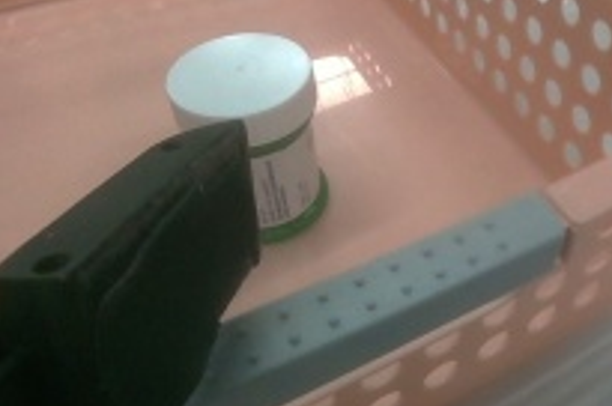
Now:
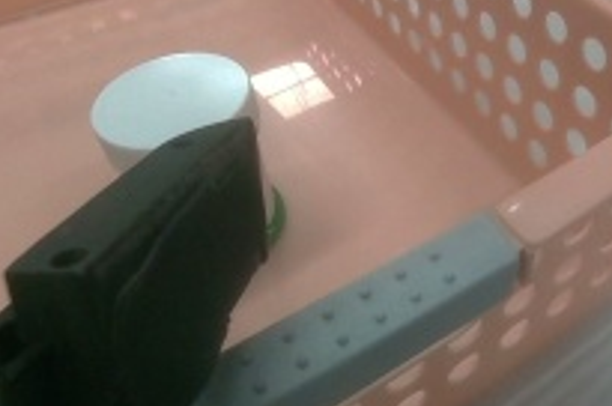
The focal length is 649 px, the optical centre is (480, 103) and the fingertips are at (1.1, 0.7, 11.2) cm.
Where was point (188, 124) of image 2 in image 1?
[252, 99]
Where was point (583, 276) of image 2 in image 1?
[610, 271]
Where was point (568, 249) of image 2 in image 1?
[600, 241]
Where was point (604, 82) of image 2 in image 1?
out of view
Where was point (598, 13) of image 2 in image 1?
out of view
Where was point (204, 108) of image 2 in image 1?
[271, 84]
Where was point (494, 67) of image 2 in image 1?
[536, 69]
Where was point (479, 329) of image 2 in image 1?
[512, 308]
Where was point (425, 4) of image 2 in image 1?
[474, 6]
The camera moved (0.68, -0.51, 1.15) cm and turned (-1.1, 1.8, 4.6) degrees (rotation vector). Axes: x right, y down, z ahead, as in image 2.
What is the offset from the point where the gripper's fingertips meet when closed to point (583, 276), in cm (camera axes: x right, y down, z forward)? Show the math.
In image 1: (610, 271)
Lens distortion: small
Corrected for the turn = (610, 271) rotated by (1.1, -1.8, -4.6) degrees = (601, 247)
Parallax in y = 247 - 276 = -29 px
Pixels from centre = 247 - 103 = 144 px
Depth = (focal length * move down - pixels from centre * move ahead) / parallax = (649 * (-0.51) - 144 * 1.15) / (-29) = (-330.99 - 165.6) / (-29) = -496.59 / (-29) = 17.1 cm
Right of the camera = (x - centre x) * depth / focal length = (583 - 480) * 17.1 / 649 = 2.7 cm
Down from the camera = (y - centre y) * depth / focal length = (276 - 103) * 17.1 / 649 = 4.6 cm
From the fingertips = (right, down, depth) - fingertips = (2.7, 4.6, 17.1) - (1.1, 0.7, 11.2) = (1.6, 3.9, 5.9) cm
Between the fingers? no
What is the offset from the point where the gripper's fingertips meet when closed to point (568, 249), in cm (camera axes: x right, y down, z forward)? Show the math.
In image 1: (600, 241)
Lens distortion: small
Corrected for the turn = (600, 241) rotated by (1.1, -1.8, -4.6) degrees = (589, 218)
Parallax in y = 218 - 249 = -31 px
Pixels from centre = 218 - 103 = 115 px
Depth = (focal length * move down - pixels from centre * move ahead) / parallax = (649 * (-0.51) - 115 * 1.15) / (-31) = (-330.99 - 132.25) / (-31) = -463.24 / (-31) = 14.9 cm
Right of the camera = (x - centre x) * depth / focal length = (568 - 480) * 14.9 / 649 = 2.0 cm
Down from the camera = (y - centre y) * depth / focal length = (249 - 103) * 14.9 / 649 = 3.4 cm
From the fingertips = (right, down, depth) - fingertips = (2.0, 3.4, 14.9) - (1.1, 0.7, 11.2) = (0.9, 2.7, 3.7) cm
Between the fingers? no
